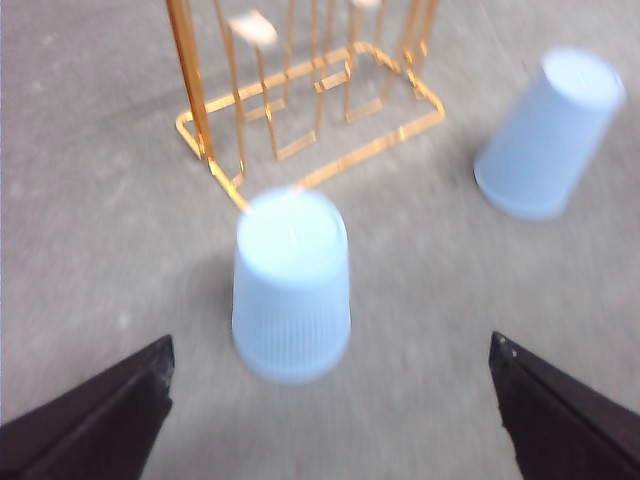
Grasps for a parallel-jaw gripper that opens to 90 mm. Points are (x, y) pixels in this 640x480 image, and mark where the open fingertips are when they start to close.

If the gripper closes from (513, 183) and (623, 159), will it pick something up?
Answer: No

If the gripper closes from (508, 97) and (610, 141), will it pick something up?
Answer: Yes

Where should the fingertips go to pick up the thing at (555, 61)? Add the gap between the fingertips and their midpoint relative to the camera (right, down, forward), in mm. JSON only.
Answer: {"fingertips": [[508, 92], [613, 142]], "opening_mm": 83, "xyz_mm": [169, -92, 341]}

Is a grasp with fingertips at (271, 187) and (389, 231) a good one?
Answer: No

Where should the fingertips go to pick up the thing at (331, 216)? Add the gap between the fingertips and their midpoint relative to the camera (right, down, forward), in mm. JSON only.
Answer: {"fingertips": [[217, 278], [364, 277]], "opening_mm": 82, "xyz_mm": [-23, 22, 255]}

